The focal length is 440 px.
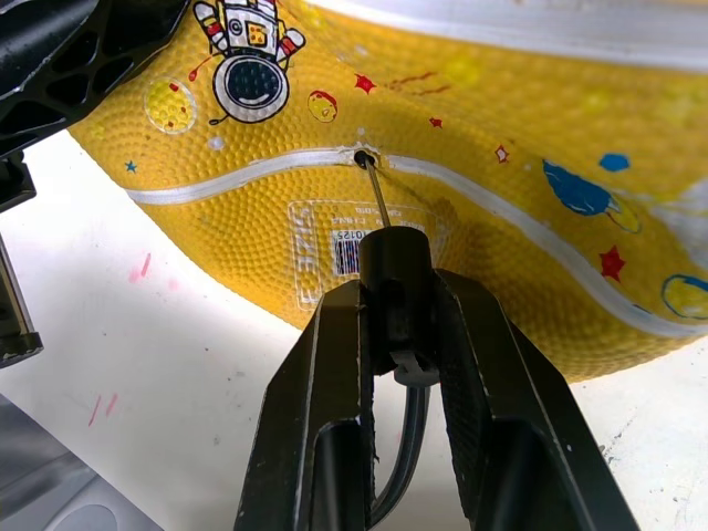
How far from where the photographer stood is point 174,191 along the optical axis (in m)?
0.116

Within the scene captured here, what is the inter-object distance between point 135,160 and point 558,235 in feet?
0.331

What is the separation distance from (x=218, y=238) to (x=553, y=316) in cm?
9.1

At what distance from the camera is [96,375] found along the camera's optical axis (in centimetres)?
24.8

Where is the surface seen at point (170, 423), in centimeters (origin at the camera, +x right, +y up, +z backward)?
(-9.8, -8.7, -22.9)

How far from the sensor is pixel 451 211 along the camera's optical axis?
0.347ft

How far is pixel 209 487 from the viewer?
22.1 cm

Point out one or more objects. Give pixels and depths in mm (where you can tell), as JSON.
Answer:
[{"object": "ball", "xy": [553, 123], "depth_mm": 48}, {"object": "thin metal needle", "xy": [376, 191]}]

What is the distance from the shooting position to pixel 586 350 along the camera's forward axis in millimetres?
82

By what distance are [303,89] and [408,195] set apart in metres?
0.038

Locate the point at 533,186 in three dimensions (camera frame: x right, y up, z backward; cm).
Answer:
(3.4, 1.4, -8.1)

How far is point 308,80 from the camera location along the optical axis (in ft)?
0.339

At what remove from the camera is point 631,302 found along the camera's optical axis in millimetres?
70

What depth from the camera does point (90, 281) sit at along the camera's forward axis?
0.250m

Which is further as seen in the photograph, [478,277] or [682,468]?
[682,468]

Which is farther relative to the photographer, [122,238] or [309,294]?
[122,238]

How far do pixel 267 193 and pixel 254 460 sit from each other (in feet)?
0.259

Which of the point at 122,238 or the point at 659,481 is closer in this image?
the point at 659,481
